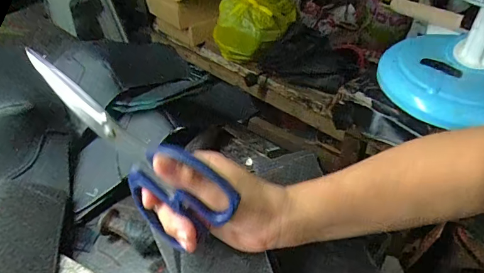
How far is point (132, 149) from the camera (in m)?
0.271
